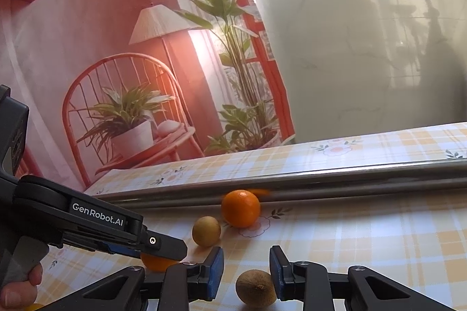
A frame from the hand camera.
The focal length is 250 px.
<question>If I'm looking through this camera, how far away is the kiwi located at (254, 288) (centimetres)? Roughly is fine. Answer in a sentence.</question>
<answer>From where the picture was taken, the kiwi located at (254, 288) is about 14 centimetres away.</answer>
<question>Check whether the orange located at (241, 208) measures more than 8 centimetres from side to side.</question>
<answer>nope</answer>
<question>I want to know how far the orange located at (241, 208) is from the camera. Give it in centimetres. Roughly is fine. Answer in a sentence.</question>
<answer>The distance from the camera to the orange located at (241, 208) is 23 centimetres.</answer>
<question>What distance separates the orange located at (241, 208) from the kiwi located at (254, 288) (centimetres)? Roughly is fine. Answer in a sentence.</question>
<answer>Between the orange located at (241, 208) and the kiwi located at (254, 288), the distance is 10 centimetres.</answer>
